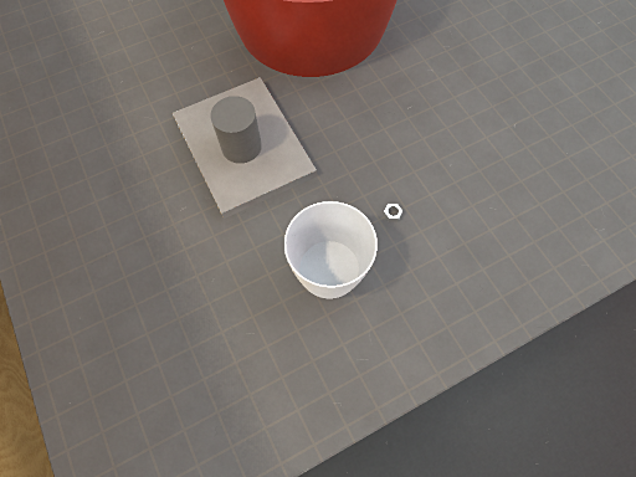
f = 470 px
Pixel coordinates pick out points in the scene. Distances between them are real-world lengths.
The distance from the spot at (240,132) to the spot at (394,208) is 0.199 m.
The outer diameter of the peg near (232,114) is 0.050 m.
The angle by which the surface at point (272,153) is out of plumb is 90°.
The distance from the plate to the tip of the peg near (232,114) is 0.063 m.
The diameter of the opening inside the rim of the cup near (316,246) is 0.089 m.
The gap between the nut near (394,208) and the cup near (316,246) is 0.055 m.
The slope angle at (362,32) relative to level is 83°.
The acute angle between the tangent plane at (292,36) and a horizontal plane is 84°.
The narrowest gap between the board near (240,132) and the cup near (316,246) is 0.076 m.
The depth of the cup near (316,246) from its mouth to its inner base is 0.076 m.
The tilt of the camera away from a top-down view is 23°.
